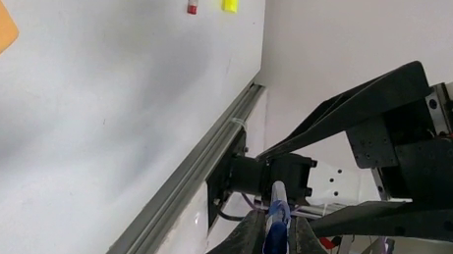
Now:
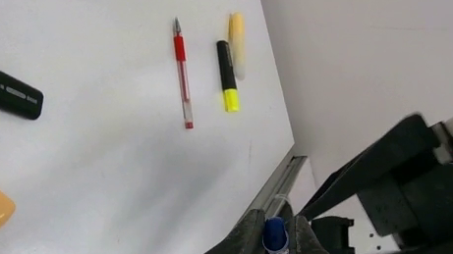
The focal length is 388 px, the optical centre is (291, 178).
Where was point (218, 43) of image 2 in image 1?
out of view
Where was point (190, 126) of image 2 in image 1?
[192, 10]
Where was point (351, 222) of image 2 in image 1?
[314, 163]
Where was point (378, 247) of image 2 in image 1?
[335, 196]
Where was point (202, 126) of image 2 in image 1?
[200, 15]
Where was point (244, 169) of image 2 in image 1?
[219, 80]
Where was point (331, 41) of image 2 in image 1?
out of view
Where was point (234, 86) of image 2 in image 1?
out of view
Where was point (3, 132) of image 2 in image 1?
out of view
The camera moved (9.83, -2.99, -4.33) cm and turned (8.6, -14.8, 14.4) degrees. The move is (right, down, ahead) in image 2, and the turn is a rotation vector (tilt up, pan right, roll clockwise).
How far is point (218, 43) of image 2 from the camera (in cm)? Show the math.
Match in image 1: out of view, so can't triangulate
Depth by eye ~ 56.7 cm
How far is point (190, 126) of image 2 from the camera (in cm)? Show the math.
Match in image 1: (192, 10)
Lens distortion: small
With the camera's turn undone = (192, 10) rotated by (-8.6, 14.8, -14.4) degrees = (268, 95)
Parallax in x = 268 - 190 = 78 px
Pixels from centre = 268 - 291 = -23 px
Depth = (focal length * move right - pixels from centre * move ahead) / parallax = (388 * 9.83 - (-23) * (-4.33)) / 78 = (3814.04 - 99.59) / 78 = 3714.45 / 78 = 47.6 cm
